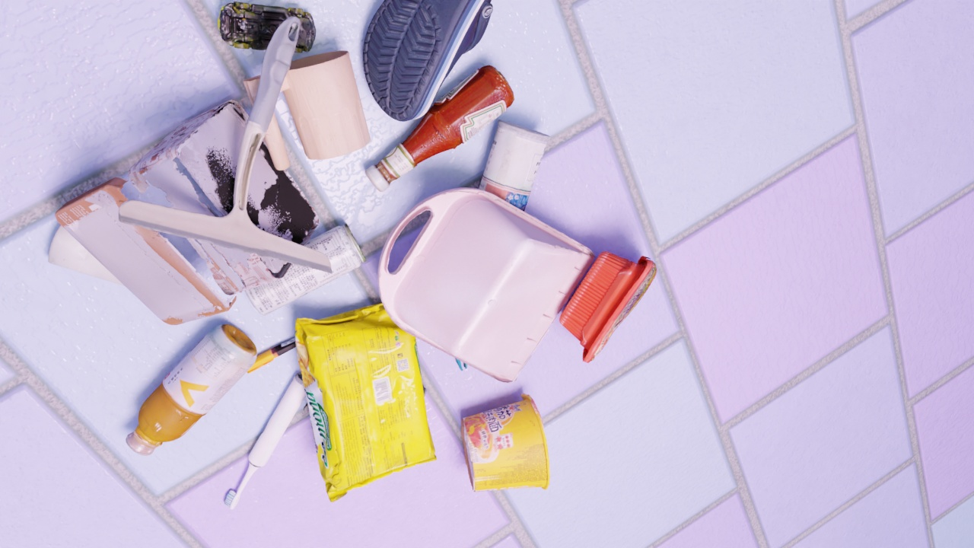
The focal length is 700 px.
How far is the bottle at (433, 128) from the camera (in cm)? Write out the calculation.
Opposite edges: (371, 182), (505, 80)
Physical size: about 20.8 cm
Apparent size = sqrt((505 - 371)^2 + (182 - 80)^2) = 168 px
Depth = focal length * physical size / apparent size = 700 * 20.8 / 168 = 86.7 cm
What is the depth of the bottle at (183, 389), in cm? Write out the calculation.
Opposite edges: (246, 334), (132, 449)
Physical size: about 20.2 cm
Apparent size = sqrt((246 - 132)^2 + (449 - 334)^2) = 162 px
Depth = focal length * physical size / apparent size = 700 * 20.2 / 162 = 87.3 cm
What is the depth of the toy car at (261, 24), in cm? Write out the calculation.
Opposite edges: (218, 23), (315, 33)
Physical size: about 10.8 cm
Apparent size = sqrt((315 - 218)^2 + (33 - 23)^2) = 98 px
Depth = focal length * physical size / apparent size = 700 * 10.8 / 98 = 77.1 cm
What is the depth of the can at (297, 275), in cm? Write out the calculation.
Opposite edges: (248, 298), (357, 242)
Physical size: about 15.2 cm
Apparent size = sqrt((357 - 248)^2 + (298 - 242)^2) = 123 px
Depth = focal length * physical size / apparent size = 700 * 15.2 / 123 = 86.5 cm
